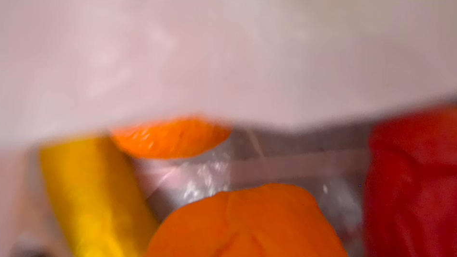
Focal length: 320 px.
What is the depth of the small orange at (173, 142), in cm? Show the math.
Real span: about 1.2 cm
Endpoints: (170, 121), (176, 158)
Span in pixels = sqrt((176 - 170)^2 + (158 - 121)^2) = 37 px
Distance = focal length * real span / span in pixels = 320 * 1.2 / 37 = 10.4 cm
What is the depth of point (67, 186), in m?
0.120
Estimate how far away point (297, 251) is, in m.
0.074
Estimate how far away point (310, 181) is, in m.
0.141
